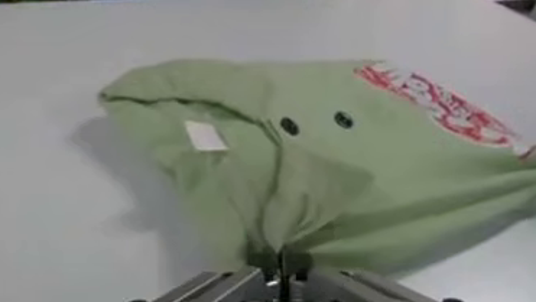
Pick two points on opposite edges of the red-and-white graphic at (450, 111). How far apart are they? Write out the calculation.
Real size ≈ 15.3 cm
Edge pixels: (371, 63), (524, 157)
Size in the image = √((524 - 371)² + (157 - 63)²) = 180 px
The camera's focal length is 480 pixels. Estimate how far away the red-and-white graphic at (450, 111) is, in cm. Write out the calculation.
Depth = focal length × real size / size in the image = 480 × 15.3 / 180 = 40.8 cm
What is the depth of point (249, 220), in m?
0.268
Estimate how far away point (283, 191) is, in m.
0.272
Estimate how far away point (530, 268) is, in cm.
30.4
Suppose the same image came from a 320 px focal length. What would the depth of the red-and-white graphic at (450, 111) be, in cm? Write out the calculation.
Depth = focal length × real size / size in the image = 320 × 15.3 / 180 = 27.2 cm
